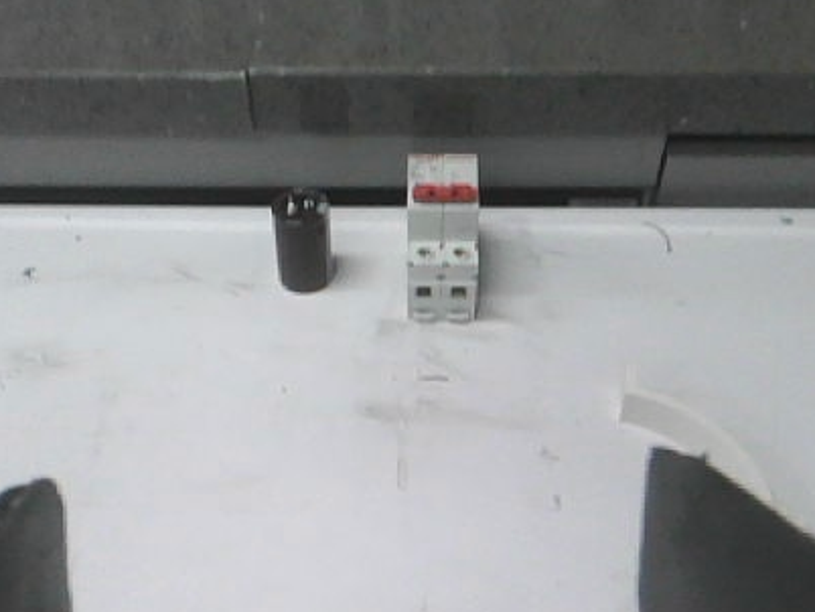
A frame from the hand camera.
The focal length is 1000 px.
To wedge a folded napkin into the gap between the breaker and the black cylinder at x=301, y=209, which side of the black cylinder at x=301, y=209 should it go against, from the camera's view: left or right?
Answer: right
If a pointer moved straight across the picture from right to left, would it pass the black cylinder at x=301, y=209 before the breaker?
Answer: no
